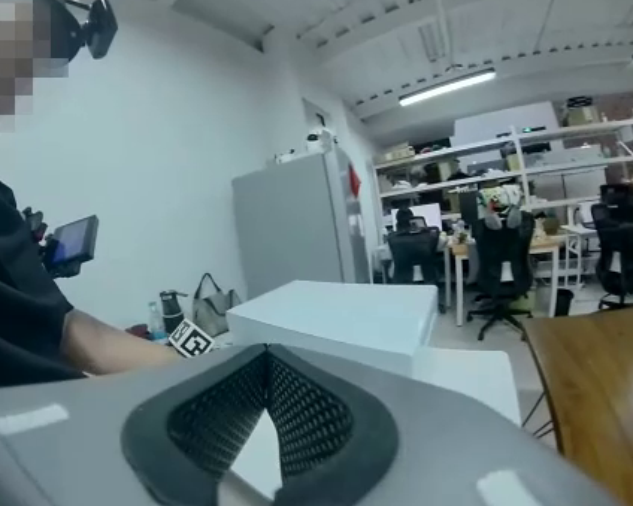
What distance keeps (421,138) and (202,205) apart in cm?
429.7

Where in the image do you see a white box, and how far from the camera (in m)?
(336, 315), 0.469 m

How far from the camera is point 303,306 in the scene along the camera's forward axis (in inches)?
21.52

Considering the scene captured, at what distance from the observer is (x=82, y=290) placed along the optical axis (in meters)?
0.576

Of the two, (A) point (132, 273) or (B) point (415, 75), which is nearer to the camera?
(A) point (132, 273)

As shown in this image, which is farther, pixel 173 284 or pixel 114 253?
pixel 173 284

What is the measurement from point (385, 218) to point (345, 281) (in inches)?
97.58

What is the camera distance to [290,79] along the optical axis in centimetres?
142.9

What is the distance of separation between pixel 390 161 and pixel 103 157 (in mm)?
3164

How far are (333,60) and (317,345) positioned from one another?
8.067 feet

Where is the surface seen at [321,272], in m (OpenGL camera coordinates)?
(0.023, -0.084, -0.985)

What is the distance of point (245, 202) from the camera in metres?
1.055

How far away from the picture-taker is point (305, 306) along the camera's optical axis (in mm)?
545

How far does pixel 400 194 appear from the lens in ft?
11.433

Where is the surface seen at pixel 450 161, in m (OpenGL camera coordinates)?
(1.934, 1.243, -2.940)

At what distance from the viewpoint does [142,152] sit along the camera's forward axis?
2.542 ft

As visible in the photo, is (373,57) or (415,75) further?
(415,75)

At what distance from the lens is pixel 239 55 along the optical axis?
1.268m
